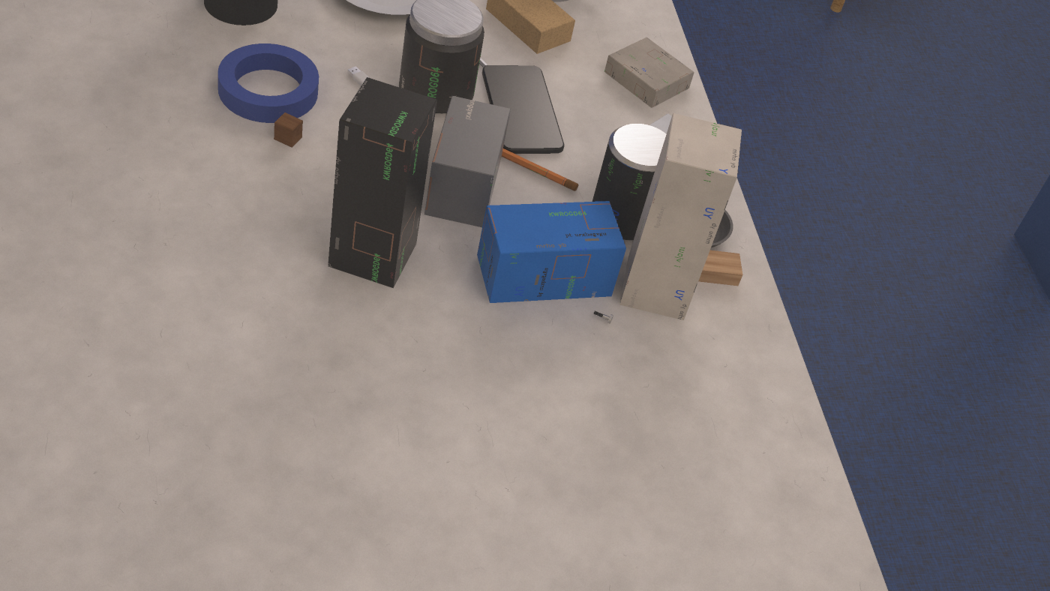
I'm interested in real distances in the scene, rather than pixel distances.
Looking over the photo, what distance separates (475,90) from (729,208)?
0.332 meters

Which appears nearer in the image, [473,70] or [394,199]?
[394,199]

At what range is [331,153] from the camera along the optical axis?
1485mm

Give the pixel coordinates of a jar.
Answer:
(442, 50)

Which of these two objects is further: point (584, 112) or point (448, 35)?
point (584, 112)

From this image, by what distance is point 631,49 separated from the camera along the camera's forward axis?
166.0 cm

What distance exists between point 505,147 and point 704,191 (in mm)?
328

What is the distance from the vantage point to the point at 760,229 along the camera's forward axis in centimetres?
279.7

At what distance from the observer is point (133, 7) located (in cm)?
160.2

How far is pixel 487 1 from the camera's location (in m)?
1.725

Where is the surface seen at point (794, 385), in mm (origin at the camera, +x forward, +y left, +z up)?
(1363, -273, -91)

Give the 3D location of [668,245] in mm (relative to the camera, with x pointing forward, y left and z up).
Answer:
(1327, -142, 49)

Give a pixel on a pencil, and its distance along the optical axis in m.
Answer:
(539, 169), 1.510 m

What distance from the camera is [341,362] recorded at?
1.289 metres

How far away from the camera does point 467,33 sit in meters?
1.486

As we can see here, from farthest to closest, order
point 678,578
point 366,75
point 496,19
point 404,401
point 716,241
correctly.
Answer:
point 496,19
point 366,75
point 716,241
point 404,401
point 678,578

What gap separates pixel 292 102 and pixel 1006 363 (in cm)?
170.3

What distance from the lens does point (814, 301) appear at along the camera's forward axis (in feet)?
8.785

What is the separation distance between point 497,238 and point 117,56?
1.738 feet
